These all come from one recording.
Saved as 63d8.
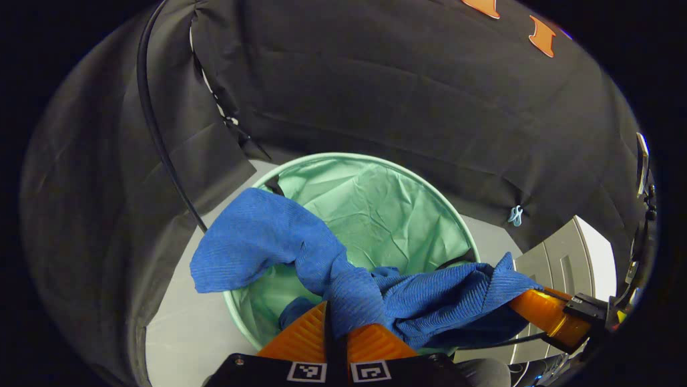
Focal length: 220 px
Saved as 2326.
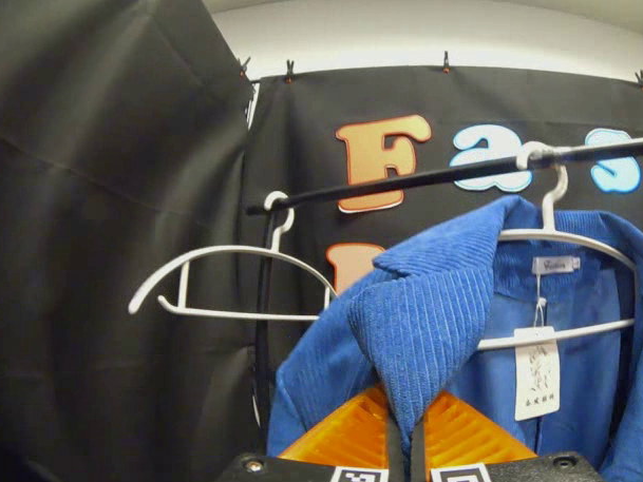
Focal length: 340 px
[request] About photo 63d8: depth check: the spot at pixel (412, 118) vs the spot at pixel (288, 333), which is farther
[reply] the spot at pixel (412, 118)
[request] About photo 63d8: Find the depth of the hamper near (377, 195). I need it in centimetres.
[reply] 45.8 cm
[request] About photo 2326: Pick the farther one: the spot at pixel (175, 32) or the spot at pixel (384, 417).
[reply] the spot at pixel (175, 32)
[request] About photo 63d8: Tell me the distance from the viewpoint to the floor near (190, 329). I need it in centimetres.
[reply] 40.2 cm
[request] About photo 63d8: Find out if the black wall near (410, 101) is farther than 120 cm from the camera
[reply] no
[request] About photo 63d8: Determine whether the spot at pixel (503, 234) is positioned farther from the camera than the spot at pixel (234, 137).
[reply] yes
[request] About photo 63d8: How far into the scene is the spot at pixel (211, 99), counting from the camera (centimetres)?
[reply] 69.1 cm
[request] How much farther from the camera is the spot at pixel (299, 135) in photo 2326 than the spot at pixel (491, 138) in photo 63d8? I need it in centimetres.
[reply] 31.0 cm
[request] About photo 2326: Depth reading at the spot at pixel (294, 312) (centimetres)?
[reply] 95.2 cm
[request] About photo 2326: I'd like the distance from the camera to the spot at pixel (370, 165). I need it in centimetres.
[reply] 93.5 cm
